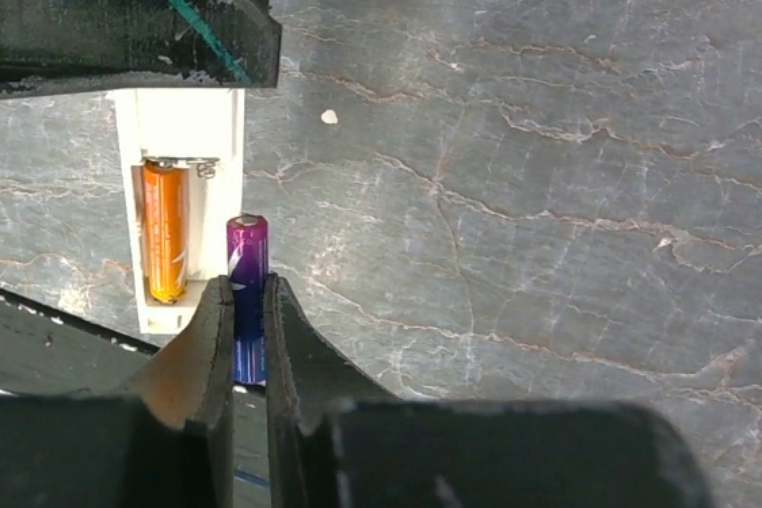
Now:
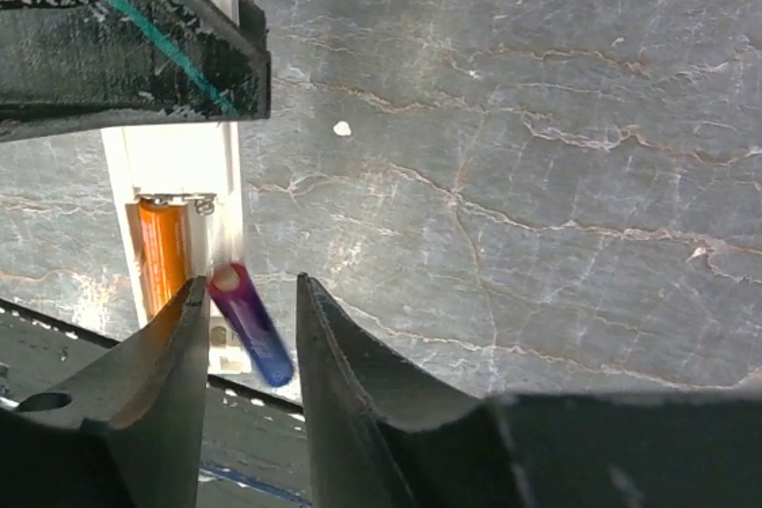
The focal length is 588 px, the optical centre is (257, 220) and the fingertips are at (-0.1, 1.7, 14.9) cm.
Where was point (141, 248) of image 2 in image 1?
[143, 209]
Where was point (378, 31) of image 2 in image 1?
[366, 23]
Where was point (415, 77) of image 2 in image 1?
[400, 68]
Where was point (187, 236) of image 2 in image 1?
[188, 199]
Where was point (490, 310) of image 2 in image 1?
[468, 298]
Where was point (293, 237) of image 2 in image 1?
[279, 223]
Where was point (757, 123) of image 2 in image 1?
[717, 119]
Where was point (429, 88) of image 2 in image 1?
[412, 79]
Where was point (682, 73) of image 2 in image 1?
[649, 70]
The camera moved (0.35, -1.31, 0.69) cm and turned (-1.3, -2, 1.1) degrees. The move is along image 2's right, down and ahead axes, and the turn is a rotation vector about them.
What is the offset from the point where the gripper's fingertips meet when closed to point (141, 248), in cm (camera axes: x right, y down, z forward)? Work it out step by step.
Same point in image 1: (143, 209)
Lens distortion: small
Corrected for the turn = (143, 209) rotated by (1.3, 2, -1.1) degrees = (164, 198)
Parallax in y = 198 - 248 = -50 px
Pixels from centre = 198 - 220 = -22 px
Depth = (focal length * move down - pixels from centre * move ahead) / parallax = (588 * (-1.31) - (-22) * 0.69) / (-50) = (-770.28 - (-15.18)) / (-50) = -755.1 / (-50) = 15.1 cm
Right of the camera = (x - centre x) * depth / focal length = (141 - 257) * 15.1 / 588 = -3.0 cm
Down from the camera = (y - centre y) * depth / focal length = (248 - 220) * 15.1 / 588 = 0.7 cm
Offset = (right, down, depth) - fingertips = (-3.0, 0.7, 15.1) - (-0.1, 1.7, 14.9) = (-2.9, -1.0, 0.2) cm
Between the fingers? maybe
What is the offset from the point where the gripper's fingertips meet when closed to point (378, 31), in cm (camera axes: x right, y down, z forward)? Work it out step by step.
Same point in image 1: (366, 23)
Lens distortion: small
Corrected for the turn = (366, 23) rotated by (1.3, 2, -1.1) degrees = (384, 4)
Parallax in y = 4 - 31 = -27 px
Pixels from centre = 4 - 220 = -216 px
Depth = (focal length * move down - pixels from centre * move ahead) / parallax = (588 * (-1.31) - (-216) * 0.69) / (-27) = (-770.28 - (-149.04)) / (-27) = -621.24 / (-27) = 23.0 cm
Right of the camera = (x - centre x) * depth / focal length = (378 - 257) * 23.0 / 588 = 4.7 cm
Down from the camera = (y - centre y) * depth / focal length = (31 - 220) * 23.0 / 588 = -7.4 cm
Offset = (right, down, depth) - fingertips = (4.7, -7.4, 23.0) - (-0.1, 1.7, 14.9) = (4.8, -9.1, 8.1) cm
Between the fingers? no
